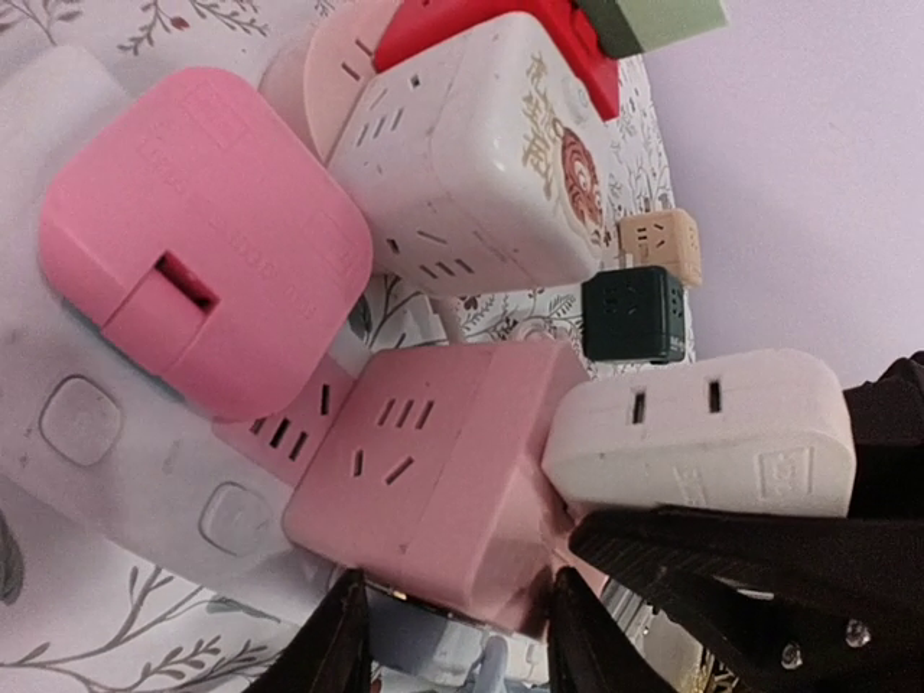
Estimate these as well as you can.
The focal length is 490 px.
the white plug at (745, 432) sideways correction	41 millimetres right.
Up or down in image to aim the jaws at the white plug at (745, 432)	Up.
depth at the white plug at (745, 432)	61 millimetres.
